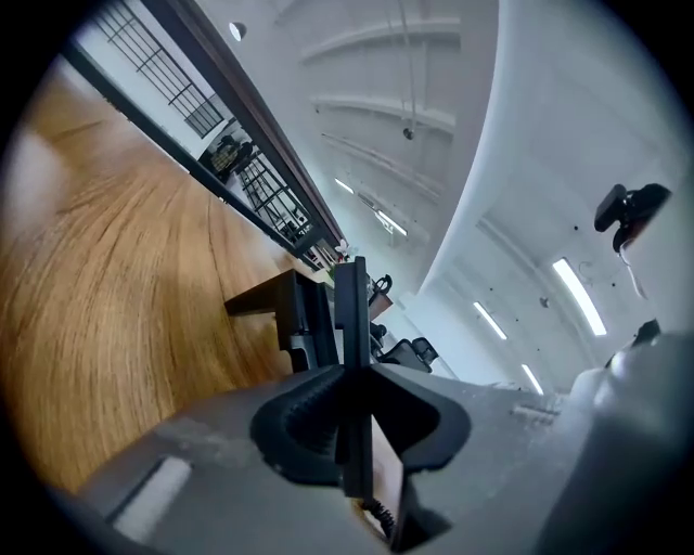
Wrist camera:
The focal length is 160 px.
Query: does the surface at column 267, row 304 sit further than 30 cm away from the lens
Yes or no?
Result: No.
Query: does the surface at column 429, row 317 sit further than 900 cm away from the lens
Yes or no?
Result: No.
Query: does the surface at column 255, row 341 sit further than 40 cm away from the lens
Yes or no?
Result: No.
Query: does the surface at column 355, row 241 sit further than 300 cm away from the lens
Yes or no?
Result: Yes.
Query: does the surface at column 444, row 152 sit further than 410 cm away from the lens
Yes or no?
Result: No.
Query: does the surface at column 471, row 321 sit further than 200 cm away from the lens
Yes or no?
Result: Yes.
